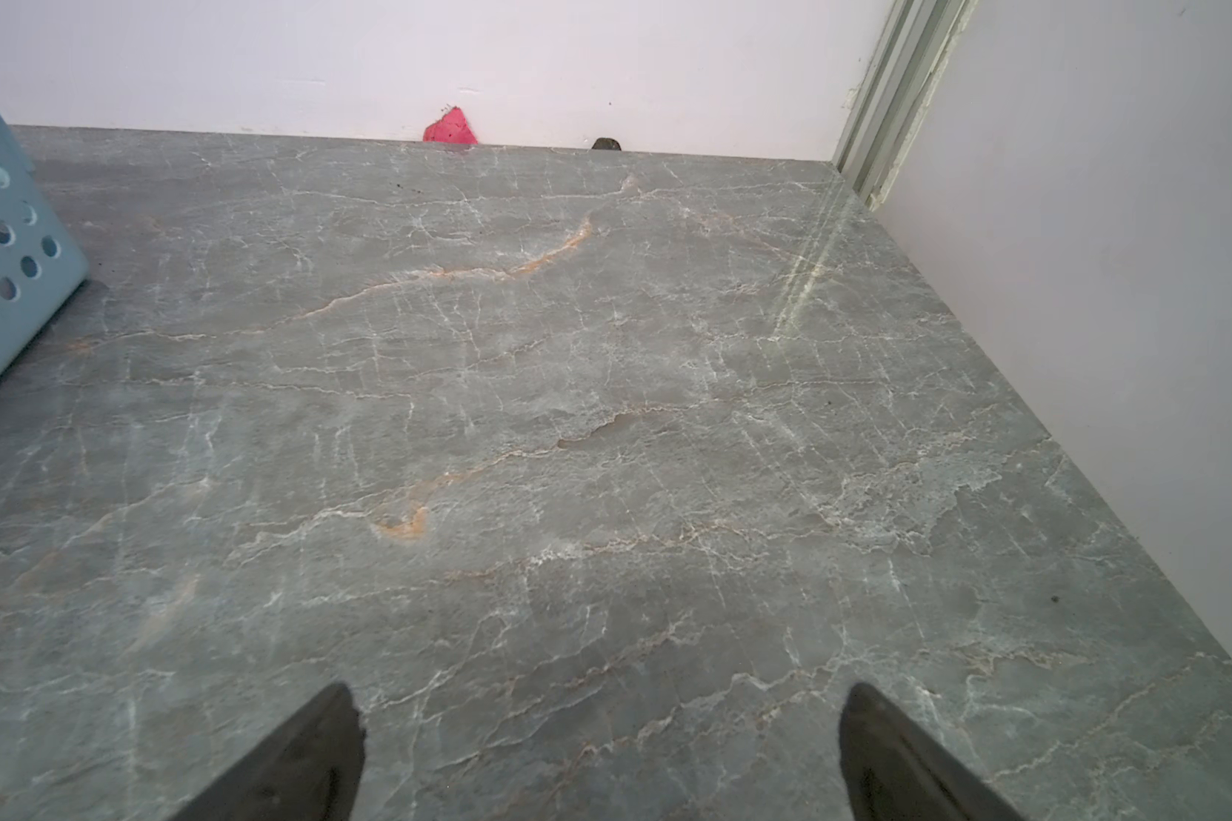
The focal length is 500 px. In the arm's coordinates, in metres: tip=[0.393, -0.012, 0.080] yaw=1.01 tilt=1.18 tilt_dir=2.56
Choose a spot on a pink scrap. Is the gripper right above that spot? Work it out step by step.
Pink scrap: at (450, 127)
Going straight down, the gripper lands at: (580, 779)
Gap right in the image ≈ -0.108 m
Gap up in the image ≈ 0.369 m
Image right, in the arm's axes = (cos(yaw), sin(yaw)) = (cos(1.01), sin(1.01)) = (0.532, 0.847)
Image up, in the arm's axes = (-sin(yaw), cos(yaw)) = (-0.847, 0.532)
Move = gap right × image right + gap up × image up = -0.108 × (0.532, 0.847) + 0.369 × (-0.847, 0.532) = (-0.370, 0.105) m
New position = tip + move = (0.393, -0.012) + (-0.370, 0.105) = (0.023, 0.093) m
Distance to move = √((-0.370)² + 0.105²) = 0.385 m
Lined up (within 0.02 m)? 0.385 ≥ 0.02, so no
